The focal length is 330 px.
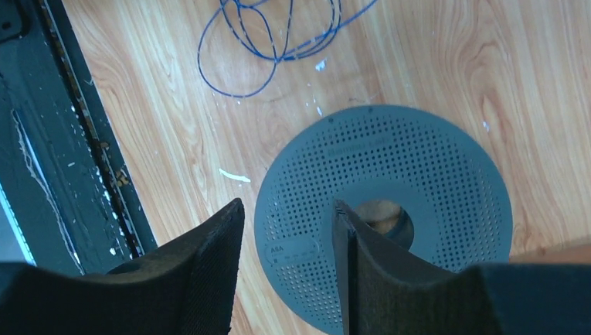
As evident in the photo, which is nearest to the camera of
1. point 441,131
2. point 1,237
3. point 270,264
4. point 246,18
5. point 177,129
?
point 441,131

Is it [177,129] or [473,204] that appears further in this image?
[177,129]

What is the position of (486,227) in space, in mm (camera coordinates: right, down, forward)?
(144, 45, 247)

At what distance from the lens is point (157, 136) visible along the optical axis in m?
0.342

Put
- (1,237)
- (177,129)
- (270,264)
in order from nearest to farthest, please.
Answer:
1. (270,264)
2. (177,129)
3. (1,237)

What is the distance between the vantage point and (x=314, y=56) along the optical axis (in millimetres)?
307

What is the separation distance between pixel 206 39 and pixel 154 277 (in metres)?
0.298

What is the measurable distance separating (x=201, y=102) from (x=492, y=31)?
0.274 metres

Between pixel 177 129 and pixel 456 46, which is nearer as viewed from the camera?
pixel 456 46

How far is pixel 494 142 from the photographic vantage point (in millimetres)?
298

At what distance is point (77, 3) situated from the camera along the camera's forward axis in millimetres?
329

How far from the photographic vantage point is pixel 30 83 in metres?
0.350

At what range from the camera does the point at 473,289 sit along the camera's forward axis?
0.036 meters

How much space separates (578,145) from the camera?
0.289 metres

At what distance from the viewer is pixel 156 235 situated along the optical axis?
0.361 m

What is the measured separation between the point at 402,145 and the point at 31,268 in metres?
0.236

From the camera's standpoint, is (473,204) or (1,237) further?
(1,237)

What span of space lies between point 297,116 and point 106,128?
0.206 meters

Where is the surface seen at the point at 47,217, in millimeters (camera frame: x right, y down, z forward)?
(-277, 56, 375)

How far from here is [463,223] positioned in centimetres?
25.0

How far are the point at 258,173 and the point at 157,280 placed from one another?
0.273m

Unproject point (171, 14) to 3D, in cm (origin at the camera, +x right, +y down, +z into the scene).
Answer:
(-11.9, -14.7, 31.8)

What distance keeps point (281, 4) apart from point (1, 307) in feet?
1.033
